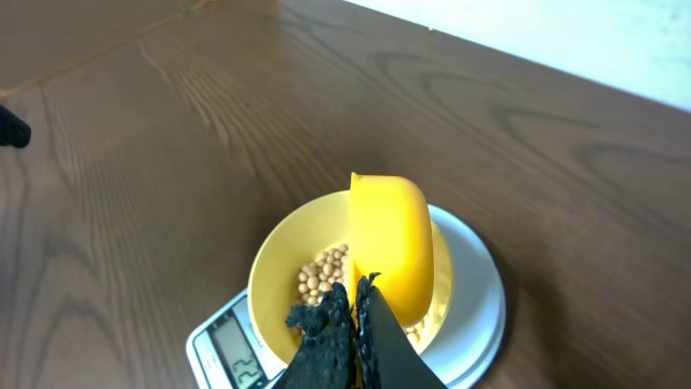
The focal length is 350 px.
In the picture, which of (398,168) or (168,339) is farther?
(398,168)

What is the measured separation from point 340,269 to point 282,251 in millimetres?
42

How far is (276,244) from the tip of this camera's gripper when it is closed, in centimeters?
14.6

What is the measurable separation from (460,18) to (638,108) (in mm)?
244

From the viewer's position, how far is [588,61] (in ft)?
1.247

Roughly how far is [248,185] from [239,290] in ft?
0.408

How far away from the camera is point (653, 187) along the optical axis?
0.959 ft

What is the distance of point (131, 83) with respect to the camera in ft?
1.987

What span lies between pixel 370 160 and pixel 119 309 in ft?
0.916

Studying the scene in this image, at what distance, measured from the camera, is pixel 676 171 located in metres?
0.298

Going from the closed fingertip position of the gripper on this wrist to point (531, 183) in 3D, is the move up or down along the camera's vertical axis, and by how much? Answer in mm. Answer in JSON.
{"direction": "up", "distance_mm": 43}

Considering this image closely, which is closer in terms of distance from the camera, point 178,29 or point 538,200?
point 538,200

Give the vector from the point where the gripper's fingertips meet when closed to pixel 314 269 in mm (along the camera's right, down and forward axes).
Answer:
(-19, 19, 153)

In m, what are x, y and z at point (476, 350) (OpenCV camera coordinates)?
(0.080, 0.094, 0.206)

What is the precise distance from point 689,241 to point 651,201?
0.128ft

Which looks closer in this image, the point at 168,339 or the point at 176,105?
the point at 168,339

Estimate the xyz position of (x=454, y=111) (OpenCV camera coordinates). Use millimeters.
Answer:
(129, -93, 401)

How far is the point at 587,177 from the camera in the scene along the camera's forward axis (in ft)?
1.018

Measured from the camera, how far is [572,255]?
0.881ft

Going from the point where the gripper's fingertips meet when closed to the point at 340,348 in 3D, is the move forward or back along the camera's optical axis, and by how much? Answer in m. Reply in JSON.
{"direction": "back", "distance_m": 0.026}

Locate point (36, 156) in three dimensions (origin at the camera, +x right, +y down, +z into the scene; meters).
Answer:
(-0.453, -0.054, 0.514)

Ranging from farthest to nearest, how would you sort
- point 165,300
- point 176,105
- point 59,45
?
point 59,45
point 176,105
point 165,300

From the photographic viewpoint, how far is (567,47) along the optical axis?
0.390 meters

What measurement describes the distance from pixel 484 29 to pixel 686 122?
24.2 cm

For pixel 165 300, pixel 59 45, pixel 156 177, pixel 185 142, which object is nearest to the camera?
pixel 165 300

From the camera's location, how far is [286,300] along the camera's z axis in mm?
231

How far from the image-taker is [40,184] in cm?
46.5
